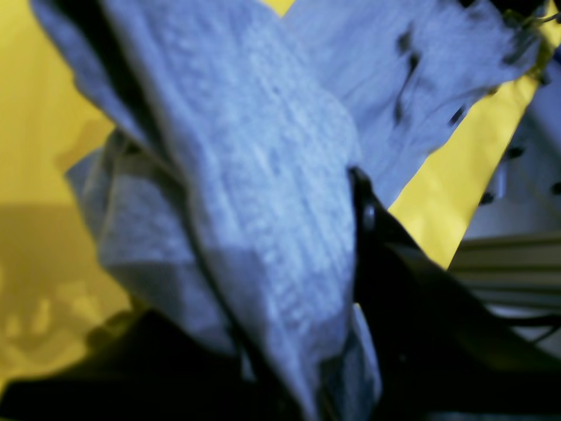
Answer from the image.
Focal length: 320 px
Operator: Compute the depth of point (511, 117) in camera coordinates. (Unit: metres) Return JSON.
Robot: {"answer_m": 0.343}
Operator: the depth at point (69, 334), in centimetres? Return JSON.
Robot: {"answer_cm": 16.8}
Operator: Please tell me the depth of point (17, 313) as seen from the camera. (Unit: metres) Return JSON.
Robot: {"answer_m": 0.163}
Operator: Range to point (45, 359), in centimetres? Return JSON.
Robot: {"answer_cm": 16.4}
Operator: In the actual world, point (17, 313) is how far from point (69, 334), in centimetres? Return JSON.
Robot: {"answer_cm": 2.4}
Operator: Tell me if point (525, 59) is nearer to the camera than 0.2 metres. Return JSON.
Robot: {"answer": false}
